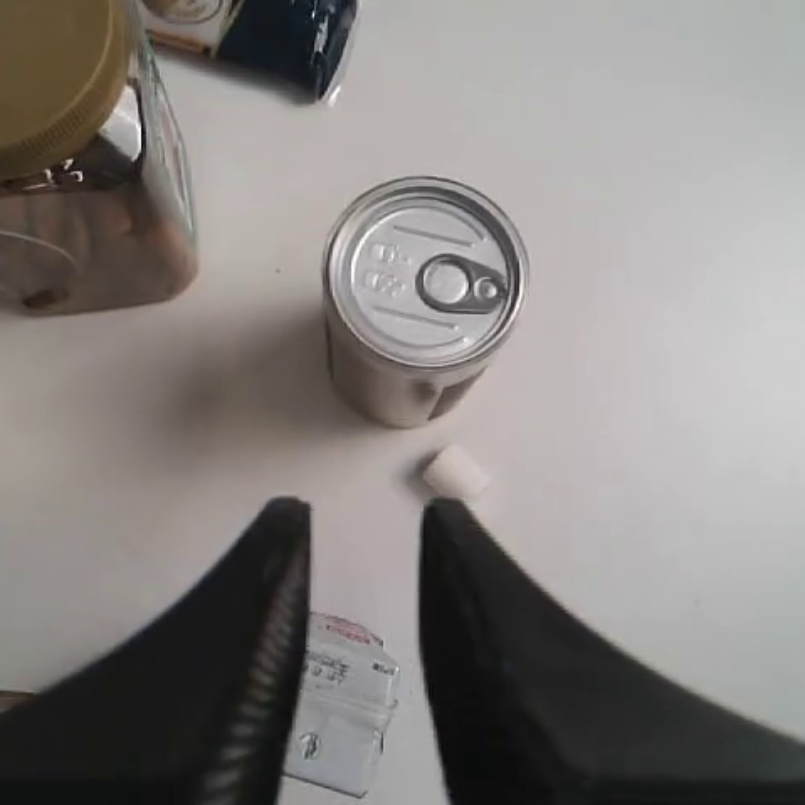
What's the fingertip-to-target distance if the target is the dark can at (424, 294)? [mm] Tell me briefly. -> About 183 mm.
